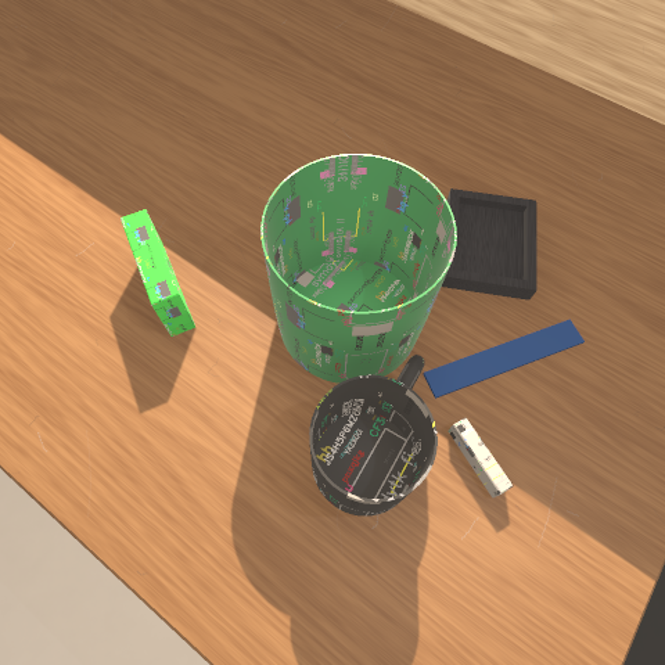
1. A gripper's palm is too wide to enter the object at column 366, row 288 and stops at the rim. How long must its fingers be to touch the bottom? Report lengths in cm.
11.4
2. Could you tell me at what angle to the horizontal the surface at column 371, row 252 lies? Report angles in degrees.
88
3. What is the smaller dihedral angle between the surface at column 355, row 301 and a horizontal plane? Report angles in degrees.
0
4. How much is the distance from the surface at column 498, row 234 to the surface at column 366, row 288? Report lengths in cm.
12.1
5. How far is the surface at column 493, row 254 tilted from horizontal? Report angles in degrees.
0
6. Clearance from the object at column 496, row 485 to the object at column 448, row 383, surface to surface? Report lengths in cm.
2.3
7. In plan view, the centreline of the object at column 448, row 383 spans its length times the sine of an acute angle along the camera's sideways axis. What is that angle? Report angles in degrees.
66
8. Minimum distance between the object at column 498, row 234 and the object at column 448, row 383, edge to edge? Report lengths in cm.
2.7
